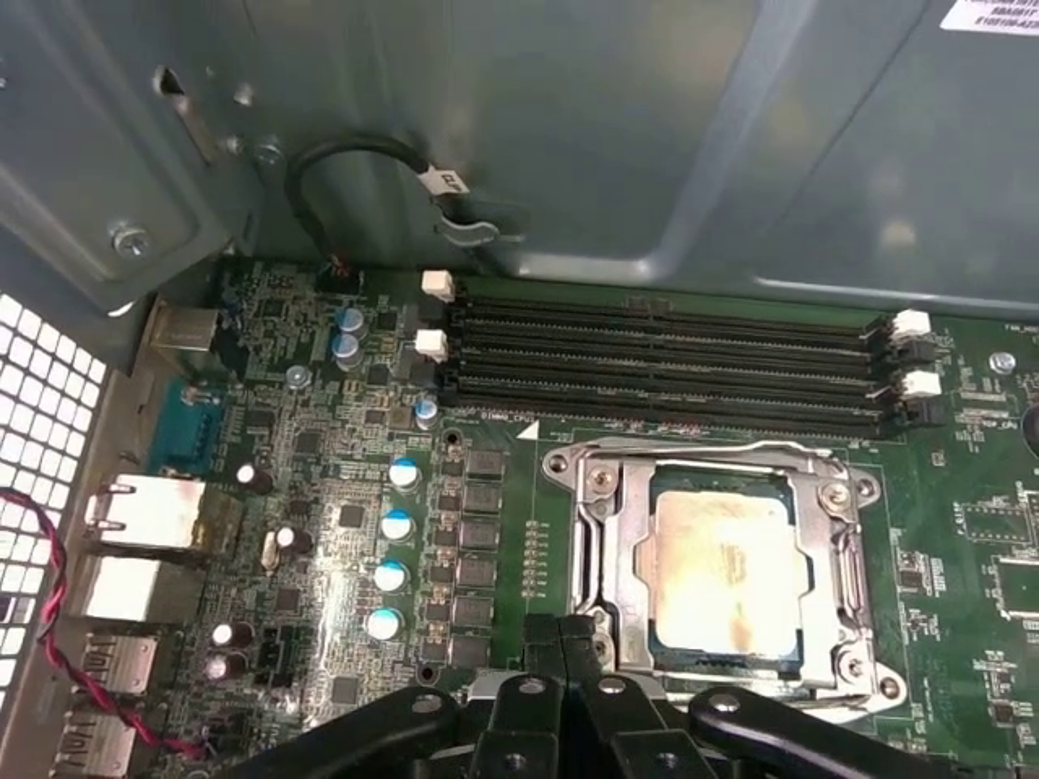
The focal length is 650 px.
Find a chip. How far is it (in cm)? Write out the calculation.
Location: (471, 612)
Edges: (452, 611), (492, 611)
Apparent span = 492 - 452 = 40 px
Real span ≈ 1.1 cm
Distance = focal length * real span / apparent span = 650 * 1.1 / 40 = 17.9 cm
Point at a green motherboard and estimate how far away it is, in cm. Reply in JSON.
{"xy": [950, 542], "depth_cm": 19.1}
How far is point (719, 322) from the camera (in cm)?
21.1
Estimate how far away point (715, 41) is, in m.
0.131
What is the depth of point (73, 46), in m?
0.105
